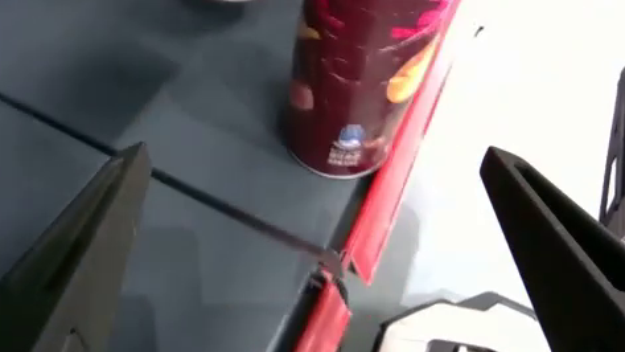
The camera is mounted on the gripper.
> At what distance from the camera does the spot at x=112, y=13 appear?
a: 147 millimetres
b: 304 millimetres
b
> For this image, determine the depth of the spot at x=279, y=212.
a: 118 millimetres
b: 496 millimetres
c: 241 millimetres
c
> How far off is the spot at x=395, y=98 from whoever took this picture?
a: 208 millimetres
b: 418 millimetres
a
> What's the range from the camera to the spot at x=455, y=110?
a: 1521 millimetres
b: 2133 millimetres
a
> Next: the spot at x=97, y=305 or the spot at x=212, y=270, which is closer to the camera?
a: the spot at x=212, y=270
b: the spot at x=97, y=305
b
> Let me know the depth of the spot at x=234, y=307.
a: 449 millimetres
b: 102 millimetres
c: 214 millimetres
c
